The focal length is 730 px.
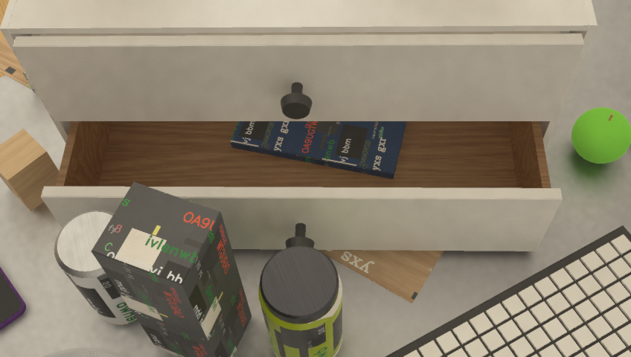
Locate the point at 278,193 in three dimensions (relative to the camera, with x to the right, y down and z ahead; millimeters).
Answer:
(-33, 14, 657)

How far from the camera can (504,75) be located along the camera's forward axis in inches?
24.53

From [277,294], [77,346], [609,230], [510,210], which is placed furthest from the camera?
[609,230]

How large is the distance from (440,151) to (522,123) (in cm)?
9.6

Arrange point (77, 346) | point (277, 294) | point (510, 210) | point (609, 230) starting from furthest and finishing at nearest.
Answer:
point (609, 230)
point (77, 346)
point (510, 210)
point (277, 294)

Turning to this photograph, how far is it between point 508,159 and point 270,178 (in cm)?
26.1

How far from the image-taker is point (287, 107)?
623 mm

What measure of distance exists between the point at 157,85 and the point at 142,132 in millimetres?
194

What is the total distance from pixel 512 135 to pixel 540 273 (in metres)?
0.162

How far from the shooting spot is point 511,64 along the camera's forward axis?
0.610m

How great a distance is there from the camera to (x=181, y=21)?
603mm

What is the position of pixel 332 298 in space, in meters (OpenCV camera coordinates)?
(0.014, 0.096, 0.582)

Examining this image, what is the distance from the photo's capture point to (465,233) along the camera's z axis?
0.705m

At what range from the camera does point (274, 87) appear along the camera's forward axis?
644 millimetres

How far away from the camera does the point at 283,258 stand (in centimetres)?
60.0

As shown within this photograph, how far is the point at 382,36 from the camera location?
599 mm

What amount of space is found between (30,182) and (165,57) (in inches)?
9.87

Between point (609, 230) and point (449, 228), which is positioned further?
point (609, 230)

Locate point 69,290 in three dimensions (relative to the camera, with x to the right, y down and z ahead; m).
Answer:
(-0.251, 0.114, 0.739)

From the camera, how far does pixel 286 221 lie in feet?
2.273

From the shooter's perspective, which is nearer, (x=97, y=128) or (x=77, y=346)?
(x=77, y=346)

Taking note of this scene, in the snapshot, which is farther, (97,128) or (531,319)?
(97,128)

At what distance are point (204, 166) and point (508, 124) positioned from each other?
34.4cm
